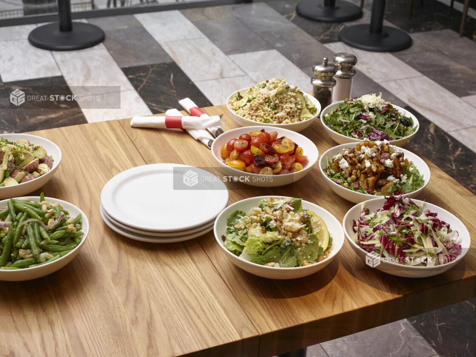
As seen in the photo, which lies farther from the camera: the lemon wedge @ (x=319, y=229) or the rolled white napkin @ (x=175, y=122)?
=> rolled white napkin
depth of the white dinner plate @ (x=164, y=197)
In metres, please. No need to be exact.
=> 1.51
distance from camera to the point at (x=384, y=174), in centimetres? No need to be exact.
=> 152
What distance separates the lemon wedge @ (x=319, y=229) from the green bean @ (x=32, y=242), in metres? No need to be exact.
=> 0.49
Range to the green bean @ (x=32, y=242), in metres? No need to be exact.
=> 1.28
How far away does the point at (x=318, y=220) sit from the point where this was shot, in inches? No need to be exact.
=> 55
